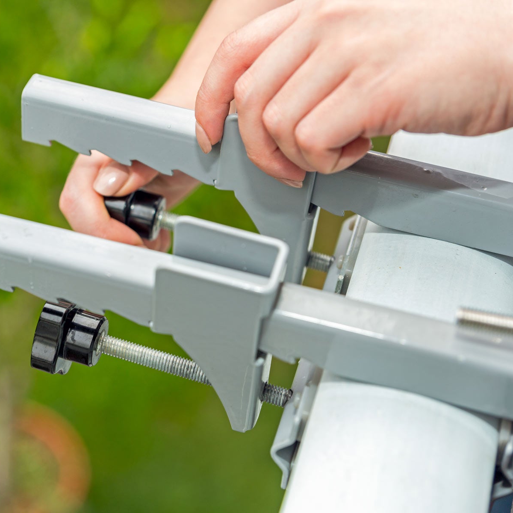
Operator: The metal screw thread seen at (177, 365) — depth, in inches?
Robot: The depth is 19.4 in.
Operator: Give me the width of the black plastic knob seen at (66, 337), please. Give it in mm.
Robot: Around 33 mm, I'd say.
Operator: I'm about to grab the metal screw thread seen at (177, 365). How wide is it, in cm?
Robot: Probably around 0.8 cm.
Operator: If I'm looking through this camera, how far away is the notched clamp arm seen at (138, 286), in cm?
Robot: 43.0 cm from the camera.
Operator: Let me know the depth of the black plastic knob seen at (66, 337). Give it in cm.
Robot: Estimated at 48.3 cm.
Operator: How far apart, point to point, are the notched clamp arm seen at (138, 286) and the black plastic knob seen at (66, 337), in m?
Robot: It comes to 0.066 m.
